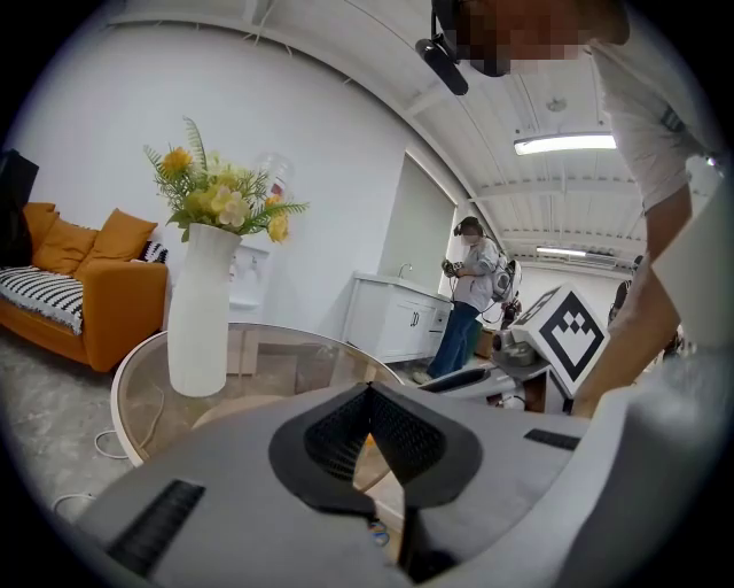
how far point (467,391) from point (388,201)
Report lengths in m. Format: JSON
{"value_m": 1.938}
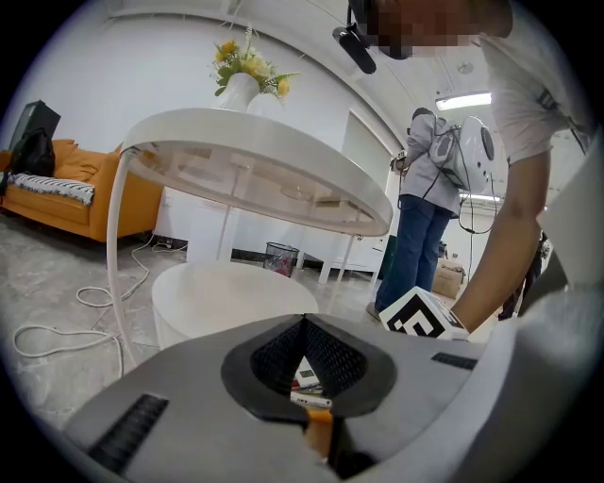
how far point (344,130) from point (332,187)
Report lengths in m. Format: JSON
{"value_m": 2.310}
